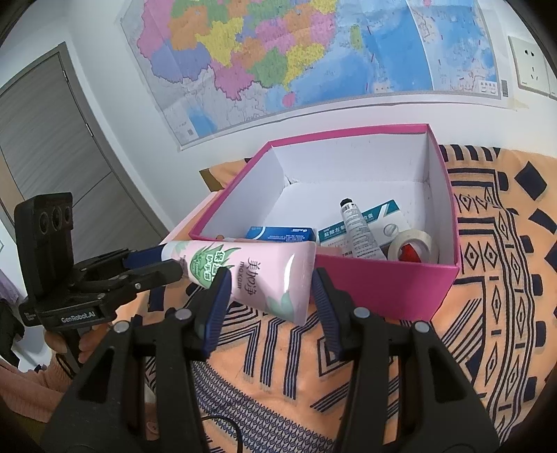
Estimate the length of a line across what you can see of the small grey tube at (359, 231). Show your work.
Actual size ≈ 3.0 cm
Endpoints: (346, 239), (369, 227)
Apparent size = √((369 − 346)² + (239 − 227)²) = 26 px
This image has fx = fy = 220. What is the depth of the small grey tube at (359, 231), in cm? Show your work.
Distance from the camera = focal length × actual size / apparent size = 220 × 3.0 / 26 = 25.4 cm
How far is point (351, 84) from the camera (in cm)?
29.2
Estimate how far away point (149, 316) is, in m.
0.316
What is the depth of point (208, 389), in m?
0.188
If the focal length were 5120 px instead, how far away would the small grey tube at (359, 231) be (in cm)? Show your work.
Distance from the camera = focal length × actual size / apparent size = 5120 × 3.0 / 26 = 590.8 cm
